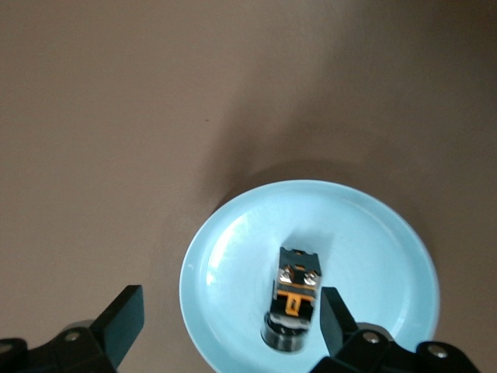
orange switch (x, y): (297,298)
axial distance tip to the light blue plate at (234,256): 6.8 cm
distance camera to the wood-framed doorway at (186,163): wood-framed doorway not visible
